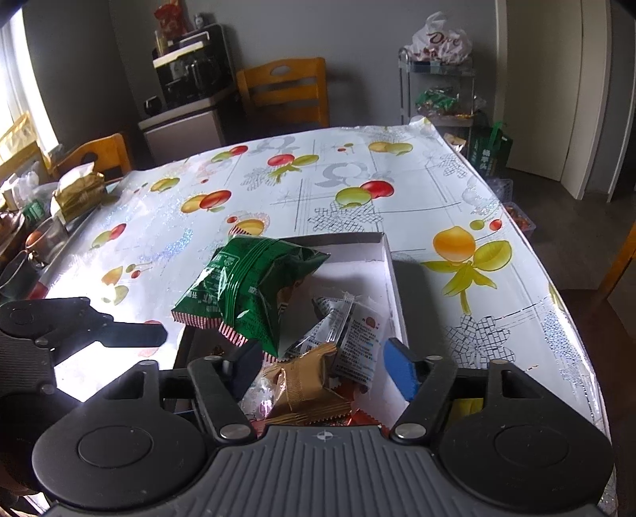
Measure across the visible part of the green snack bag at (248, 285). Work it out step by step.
True size ~ 9.7 cm
Edges: (223, 335), (273, 239)
Apparent size = sqrt((273 - 223)**2 + (335 - 239)**2) = 108 px
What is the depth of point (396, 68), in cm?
115.3
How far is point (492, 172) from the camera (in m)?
1.308
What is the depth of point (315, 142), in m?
0.602
